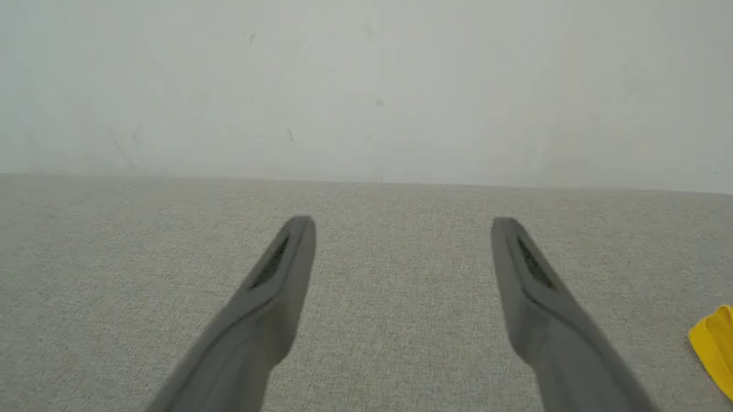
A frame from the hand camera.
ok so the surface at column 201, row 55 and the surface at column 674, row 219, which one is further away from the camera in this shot The surface at column 201, row 55
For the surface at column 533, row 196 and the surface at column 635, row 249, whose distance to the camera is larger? The surface at column 533, row 196
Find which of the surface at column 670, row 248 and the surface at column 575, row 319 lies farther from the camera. The surface at column 670, row 248
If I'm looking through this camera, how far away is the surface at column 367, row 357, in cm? 23.8cm
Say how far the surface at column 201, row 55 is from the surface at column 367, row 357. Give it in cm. 48.5cm
